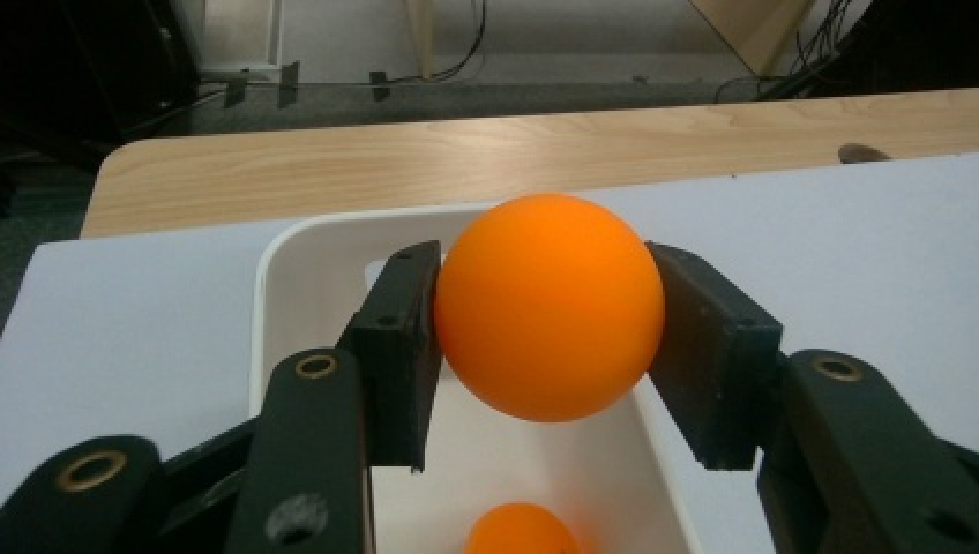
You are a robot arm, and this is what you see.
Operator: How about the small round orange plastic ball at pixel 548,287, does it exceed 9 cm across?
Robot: no
